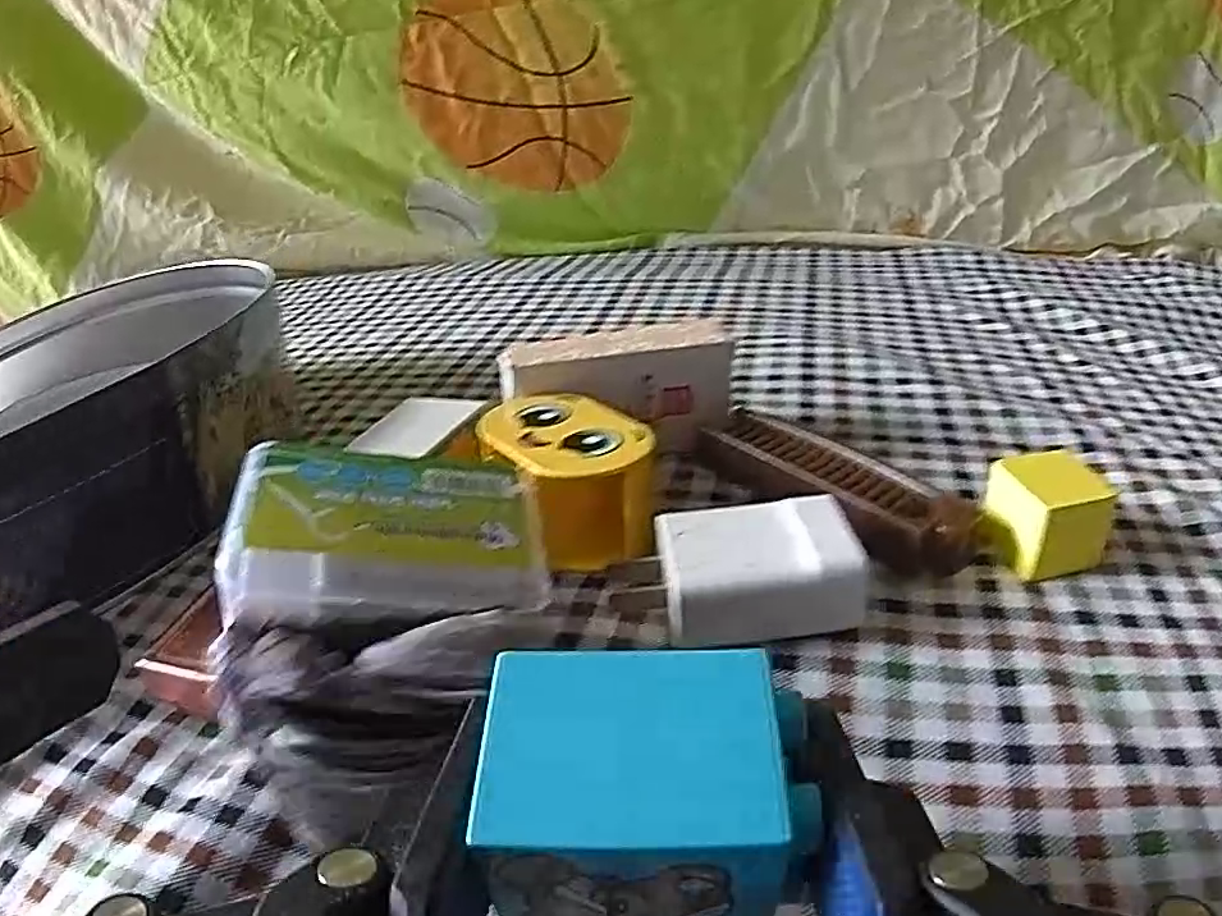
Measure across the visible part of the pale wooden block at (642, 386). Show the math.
Actual span ≈ 7.8 cm
Edge pixels: (499, 386), (730, 386)
Apparent span = 730 - 499 = 231 px
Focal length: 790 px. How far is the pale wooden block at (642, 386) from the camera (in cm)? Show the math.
Depth = focal length * actual span / apparent span = 790 * 7.8 / 231 = 26.7 cm
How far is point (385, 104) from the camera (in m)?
0.466
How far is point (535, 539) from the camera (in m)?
0.191
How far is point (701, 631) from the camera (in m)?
0.184
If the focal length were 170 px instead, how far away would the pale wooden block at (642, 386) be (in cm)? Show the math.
Depth = focal length * actual span / apparent span = 170 * 7.8 / 231 = 5.7 cm
